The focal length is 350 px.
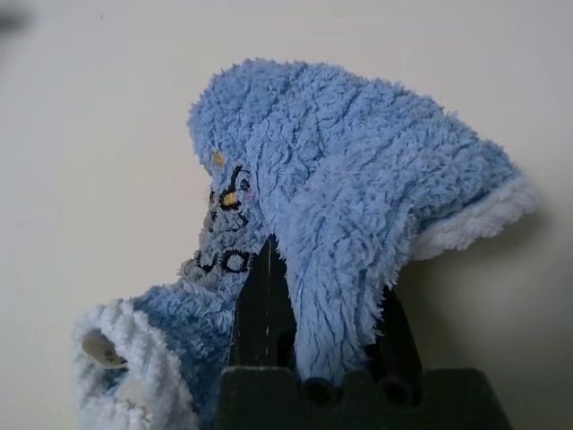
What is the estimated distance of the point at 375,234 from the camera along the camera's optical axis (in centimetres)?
8.4

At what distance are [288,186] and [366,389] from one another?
5.9 cm

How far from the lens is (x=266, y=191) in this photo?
0.350 ft

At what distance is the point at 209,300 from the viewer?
0.341ft

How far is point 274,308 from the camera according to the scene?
84mm

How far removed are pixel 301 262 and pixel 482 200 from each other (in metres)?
0.05

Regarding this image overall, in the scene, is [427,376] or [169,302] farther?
[169,302]

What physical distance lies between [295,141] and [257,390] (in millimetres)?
70

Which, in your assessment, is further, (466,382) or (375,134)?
(375,134)

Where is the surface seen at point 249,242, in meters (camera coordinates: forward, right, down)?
(0.113, -0.010, 0.009)

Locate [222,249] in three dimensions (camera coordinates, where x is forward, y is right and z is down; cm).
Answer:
(11.4, -1.9, 1.1)

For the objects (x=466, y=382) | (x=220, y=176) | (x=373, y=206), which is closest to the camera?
(x=466, y=382)

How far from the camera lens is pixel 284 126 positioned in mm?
109

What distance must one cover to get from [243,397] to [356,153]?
0.07 metres

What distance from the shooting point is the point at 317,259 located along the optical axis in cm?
8.3

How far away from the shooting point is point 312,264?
83 mm

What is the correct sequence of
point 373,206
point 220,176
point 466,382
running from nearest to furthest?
point 466,382, point 373,206, point 220,176

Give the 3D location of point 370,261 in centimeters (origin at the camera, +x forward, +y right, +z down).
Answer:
(8.1, 2.0, 1.1)

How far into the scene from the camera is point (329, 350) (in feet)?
0.24

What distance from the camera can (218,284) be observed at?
110mm
